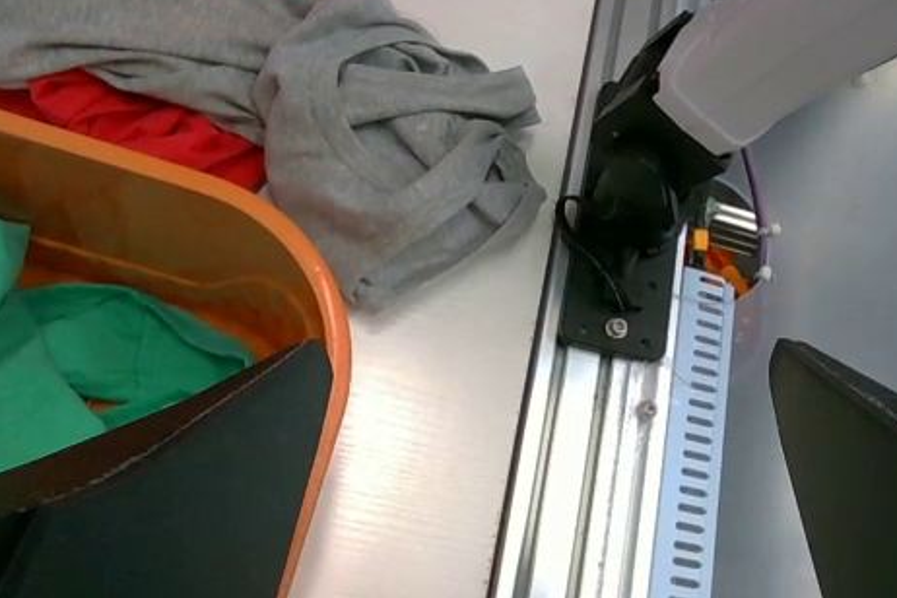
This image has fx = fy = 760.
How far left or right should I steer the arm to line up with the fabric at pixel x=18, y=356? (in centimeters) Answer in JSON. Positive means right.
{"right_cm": -23.3}
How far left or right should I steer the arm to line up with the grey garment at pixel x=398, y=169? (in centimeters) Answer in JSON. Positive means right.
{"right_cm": -8.7}
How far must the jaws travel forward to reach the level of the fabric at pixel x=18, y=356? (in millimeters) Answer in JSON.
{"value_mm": 97}
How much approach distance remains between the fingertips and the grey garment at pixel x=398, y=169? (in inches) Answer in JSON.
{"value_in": 9.2}
